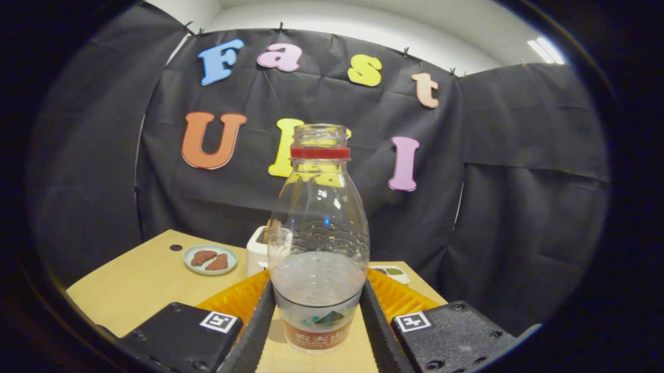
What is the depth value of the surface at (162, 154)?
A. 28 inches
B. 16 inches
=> A
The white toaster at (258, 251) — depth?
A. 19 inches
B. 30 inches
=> A
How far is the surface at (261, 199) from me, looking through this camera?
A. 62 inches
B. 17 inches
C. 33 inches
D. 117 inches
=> C
